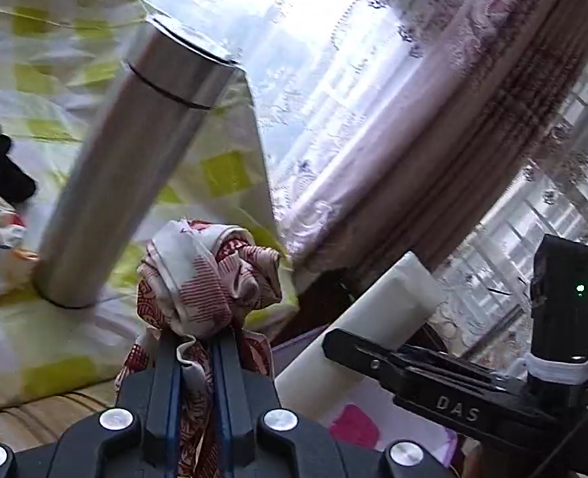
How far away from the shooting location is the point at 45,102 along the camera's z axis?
0.460 m

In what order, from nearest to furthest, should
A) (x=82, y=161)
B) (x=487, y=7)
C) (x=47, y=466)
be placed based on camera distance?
(x=47, y=466), (x=82, y=161), (x=487, y=7)

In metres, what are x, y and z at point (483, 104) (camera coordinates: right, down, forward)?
(0.902, -0.586, 1.687)

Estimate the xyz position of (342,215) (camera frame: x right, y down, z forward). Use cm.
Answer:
(16.7, -7.8, 140.9)

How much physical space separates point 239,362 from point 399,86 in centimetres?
143.8

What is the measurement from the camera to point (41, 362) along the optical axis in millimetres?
234

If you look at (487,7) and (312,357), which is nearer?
(312,357)

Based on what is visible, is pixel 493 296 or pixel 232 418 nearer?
pixel 232 418

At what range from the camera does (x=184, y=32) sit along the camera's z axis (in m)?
0.208

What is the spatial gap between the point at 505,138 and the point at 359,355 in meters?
1.775

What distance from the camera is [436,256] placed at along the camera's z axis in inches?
73.49

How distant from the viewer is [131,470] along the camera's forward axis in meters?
0.064

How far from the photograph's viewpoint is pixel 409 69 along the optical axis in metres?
1.351

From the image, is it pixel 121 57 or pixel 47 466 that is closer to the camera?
pixel 47 466

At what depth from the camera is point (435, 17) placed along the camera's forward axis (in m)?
1.228

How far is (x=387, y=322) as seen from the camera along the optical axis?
23.9 cm

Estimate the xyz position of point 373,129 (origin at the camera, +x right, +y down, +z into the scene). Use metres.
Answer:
(0.285, -0.371, 1.381)

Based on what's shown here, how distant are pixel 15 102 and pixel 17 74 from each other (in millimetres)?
61

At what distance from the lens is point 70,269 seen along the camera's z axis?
10.34 inches

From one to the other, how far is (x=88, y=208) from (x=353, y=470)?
228 mm

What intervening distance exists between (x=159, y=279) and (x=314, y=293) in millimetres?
1815

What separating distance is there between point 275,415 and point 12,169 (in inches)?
13.87

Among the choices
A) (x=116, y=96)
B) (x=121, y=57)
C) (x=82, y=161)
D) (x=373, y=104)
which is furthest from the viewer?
(x=373, y=104)
